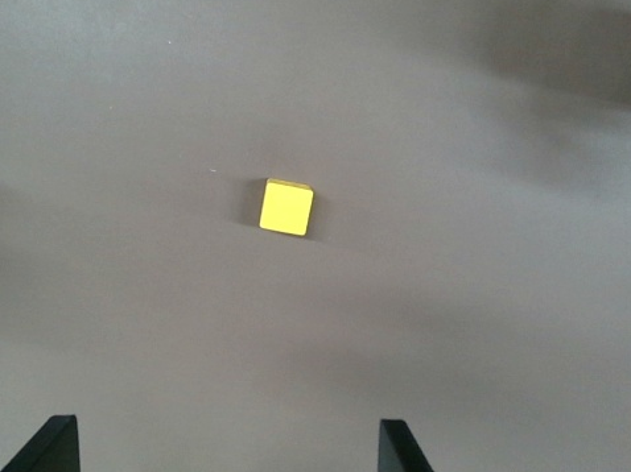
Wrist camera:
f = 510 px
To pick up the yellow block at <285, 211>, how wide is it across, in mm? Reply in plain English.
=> The estimated width of the yellow block at <285, 211> is 50 millimetres.
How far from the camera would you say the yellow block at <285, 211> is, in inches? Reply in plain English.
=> From where the picture was taken, the yellow block at <285, 211> is about 21.3 inches away.
